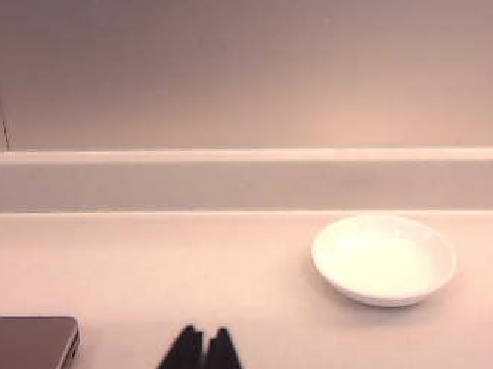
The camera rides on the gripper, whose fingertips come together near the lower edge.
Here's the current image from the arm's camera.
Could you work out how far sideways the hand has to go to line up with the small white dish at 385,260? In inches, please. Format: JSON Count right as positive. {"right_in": 3.5}
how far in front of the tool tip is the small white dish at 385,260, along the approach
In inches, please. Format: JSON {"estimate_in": 11.9}
